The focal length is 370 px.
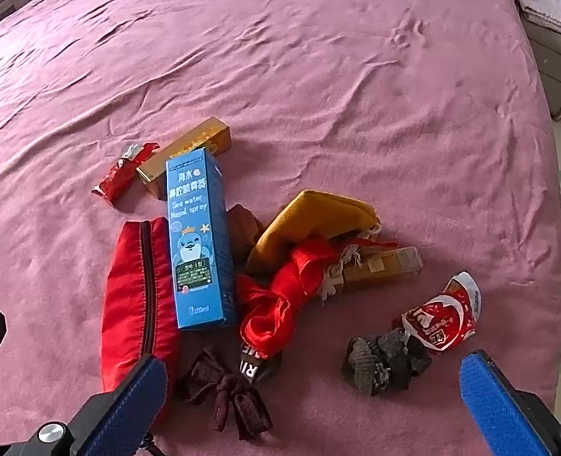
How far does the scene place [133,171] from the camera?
1.490ft

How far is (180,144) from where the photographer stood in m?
0.444

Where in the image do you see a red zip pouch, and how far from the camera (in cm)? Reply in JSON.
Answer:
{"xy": [136, 299], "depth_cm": 33.4}

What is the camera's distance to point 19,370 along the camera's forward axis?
31.5 cm

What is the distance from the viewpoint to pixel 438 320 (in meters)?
0.319

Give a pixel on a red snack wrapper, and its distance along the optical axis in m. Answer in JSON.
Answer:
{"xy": [117, 176], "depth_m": 0.439}

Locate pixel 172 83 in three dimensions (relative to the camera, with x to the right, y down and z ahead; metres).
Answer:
(-0.190, -0.250, 0.584)

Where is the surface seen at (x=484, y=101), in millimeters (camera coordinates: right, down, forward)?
(353, -231, 552)

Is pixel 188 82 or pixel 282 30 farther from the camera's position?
pixel 282 30

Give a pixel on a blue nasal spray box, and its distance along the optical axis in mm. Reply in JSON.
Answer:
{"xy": [198, 238], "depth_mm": 325}

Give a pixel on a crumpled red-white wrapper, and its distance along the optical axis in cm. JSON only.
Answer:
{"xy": [440, 319], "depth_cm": 31.9}

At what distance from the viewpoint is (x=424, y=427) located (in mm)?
282

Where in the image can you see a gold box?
[186, 145]

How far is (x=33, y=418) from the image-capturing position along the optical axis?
0.934ft

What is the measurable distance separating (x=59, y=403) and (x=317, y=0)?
93.6 cm

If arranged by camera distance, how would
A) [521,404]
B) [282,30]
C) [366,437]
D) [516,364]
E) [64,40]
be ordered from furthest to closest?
[64,40] → [282,30] → [516,364] → [366,437] → [521,404]

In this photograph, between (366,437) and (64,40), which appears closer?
(366,437)

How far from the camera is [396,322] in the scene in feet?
1.094

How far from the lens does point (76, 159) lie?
1.614 feet

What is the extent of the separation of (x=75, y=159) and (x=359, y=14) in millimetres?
669

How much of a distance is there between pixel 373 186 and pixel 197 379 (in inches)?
11.76

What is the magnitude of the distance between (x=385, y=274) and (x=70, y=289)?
0.349 metres
